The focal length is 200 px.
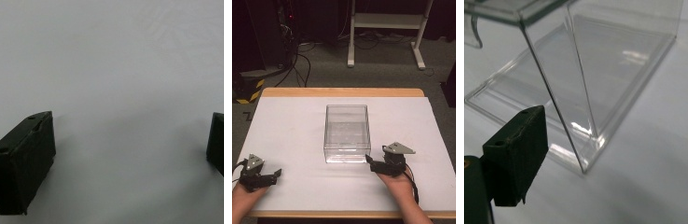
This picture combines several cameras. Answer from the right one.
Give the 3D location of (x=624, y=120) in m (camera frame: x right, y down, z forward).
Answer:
(0.041, 0.007, 0.167)

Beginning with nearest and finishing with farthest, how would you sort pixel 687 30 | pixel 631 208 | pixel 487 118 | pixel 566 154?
1. pixel 631 208
2. pixel 566 154
3. pixel 487 118
4. pixel 687 30

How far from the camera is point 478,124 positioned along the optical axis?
0.196 metres

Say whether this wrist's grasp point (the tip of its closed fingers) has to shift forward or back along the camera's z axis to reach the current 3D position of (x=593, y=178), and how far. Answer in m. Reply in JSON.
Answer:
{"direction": "forward", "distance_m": 0.031}

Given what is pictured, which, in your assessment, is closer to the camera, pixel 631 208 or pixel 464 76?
pixel 631 208

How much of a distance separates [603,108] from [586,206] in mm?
81

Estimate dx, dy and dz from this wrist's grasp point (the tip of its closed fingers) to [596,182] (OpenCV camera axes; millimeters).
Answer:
(-10, 42, 29)

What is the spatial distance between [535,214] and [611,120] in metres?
0.088

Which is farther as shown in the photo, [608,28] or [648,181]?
[608,28]

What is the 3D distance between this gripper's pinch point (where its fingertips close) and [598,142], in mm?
51

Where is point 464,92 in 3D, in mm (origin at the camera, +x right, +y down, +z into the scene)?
(-108, -19, 214)

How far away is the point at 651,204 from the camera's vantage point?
0.122m

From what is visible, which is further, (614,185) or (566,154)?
(566,154)

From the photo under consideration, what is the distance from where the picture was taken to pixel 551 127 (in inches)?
7.02

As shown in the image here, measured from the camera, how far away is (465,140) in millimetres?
187

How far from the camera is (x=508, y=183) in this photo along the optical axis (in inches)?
2.75

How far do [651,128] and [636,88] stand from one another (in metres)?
0.044

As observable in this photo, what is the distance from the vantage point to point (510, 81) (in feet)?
0.745

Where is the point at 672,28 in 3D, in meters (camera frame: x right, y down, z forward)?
(0.103, -0.089, 0.204)

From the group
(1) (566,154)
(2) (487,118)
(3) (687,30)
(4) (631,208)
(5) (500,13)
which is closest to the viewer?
(5) (500,13)

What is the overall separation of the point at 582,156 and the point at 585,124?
0.030 meters

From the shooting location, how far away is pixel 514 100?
0.681ft

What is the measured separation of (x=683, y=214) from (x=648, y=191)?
2.4 cm

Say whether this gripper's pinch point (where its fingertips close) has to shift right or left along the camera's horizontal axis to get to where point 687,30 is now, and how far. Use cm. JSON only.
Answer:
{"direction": "right", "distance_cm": 11.2}

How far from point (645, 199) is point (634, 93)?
3.54 inches

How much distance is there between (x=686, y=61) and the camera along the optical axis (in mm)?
197

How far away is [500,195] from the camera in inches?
2.83
